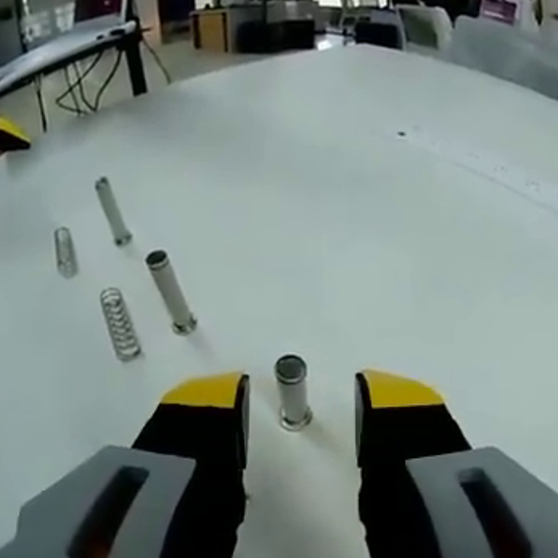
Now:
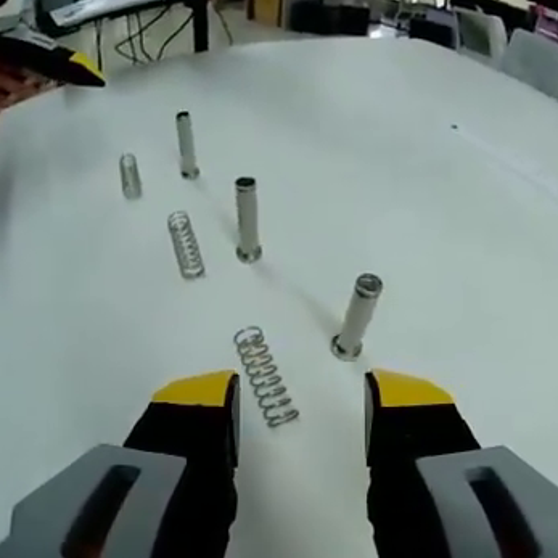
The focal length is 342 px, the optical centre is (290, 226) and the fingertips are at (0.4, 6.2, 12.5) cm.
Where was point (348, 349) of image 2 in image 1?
[296, 419]
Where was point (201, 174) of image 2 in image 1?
[133, 239]
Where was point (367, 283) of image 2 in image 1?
[289, 368]
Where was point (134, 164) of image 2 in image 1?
[68, 238]
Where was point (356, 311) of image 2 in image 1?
[287, 394]
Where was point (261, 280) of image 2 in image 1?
[198, 353]
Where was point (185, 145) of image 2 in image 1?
[111, 212]
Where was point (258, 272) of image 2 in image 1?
[194, 344]
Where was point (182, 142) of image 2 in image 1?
[107, 209]
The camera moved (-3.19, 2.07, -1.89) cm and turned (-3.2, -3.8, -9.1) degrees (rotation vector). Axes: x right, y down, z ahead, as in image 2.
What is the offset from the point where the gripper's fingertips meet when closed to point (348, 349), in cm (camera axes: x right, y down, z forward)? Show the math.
Same point in image 1: (296, 419)
Lens distortion: too large to triangulate
Depth ≈ 16.7 cm
Right of the camera ≈ 3.0 cm
Down from the camera ≈ 6.4 cm
Offset = (right, down, depth) − fingertips = (3.0, 6.4, 16.7) − (0.4, 6.2, 12.5) = (2.6, 0.2, 4.2) cm
Between the fingers? no
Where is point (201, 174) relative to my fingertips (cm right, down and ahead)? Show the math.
Same point in image 1: (133, 239)
Lens distortion: too large to triangulate
Depth ≈ 28.6 cm
Right of the camera ≈ -7.7 cm
Down from the camera ≈ -4.5 cm
Offset = (right, down, depth) − fingertips = (-7.7, -4.5, 28.6) − (0.4, 6.2, 12.5) = (-8.1, -10.7, 16.1) cm
Between the fingers? no
